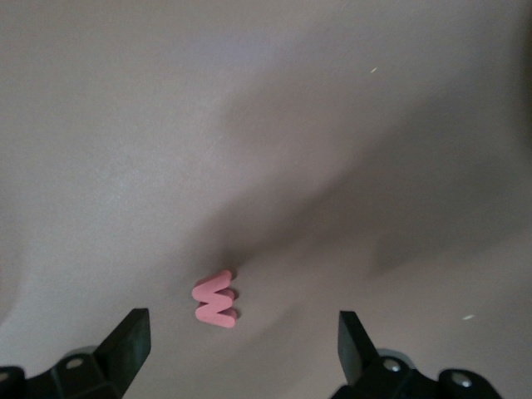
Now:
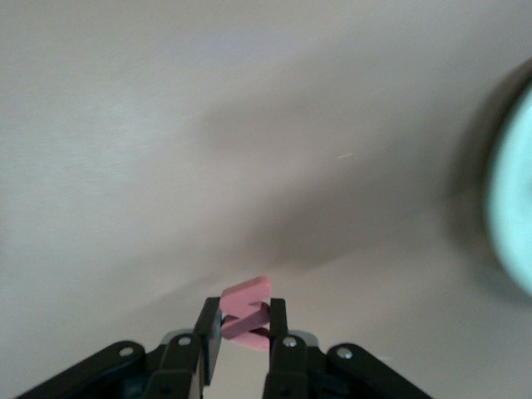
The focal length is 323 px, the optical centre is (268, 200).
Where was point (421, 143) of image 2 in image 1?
[467, 35]
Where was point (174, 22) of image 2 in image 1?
out of view
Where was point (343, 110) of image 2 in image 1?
[359, 16]
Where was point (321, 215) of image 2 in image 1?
[356, 152]
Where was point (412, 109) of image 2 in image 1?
out of view
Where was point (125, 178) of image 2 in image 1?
[127, 152]
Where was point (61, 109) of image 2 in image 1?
[47, 89]
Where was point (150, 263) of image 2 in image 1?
[173, 244]
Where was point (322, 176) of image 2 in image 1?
[349, 104]
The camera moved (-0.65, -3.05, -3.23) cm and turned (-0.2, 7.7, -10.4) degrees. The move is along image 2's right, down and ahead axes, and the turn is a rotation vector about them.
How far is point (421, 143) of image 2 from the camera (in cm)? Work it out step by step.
Match in image 1: (467, 35)
Lens distortion: small
Without the rotation = (467, 35) rotated by (0.2, -7.7, 10.4) degrees = (436, 78)
Parallax in y = 78 − 143 = -65 px
Pixels from centre = 78 − 200 = -122 px
Depth = (focal length × move down − pixels from centre × move ahead) / parallax = (323 × (-3.05) − (-122) × (-3.23)) / (-65) = (-985.15 − 394.06) / (-65) = -1379.21 / (-65) = 21.2 cm
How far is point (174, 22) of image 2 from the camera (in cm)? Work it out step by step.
Match in image 1: out of view, so can't triangulate
Depth by eye ≈ 18.3 cm
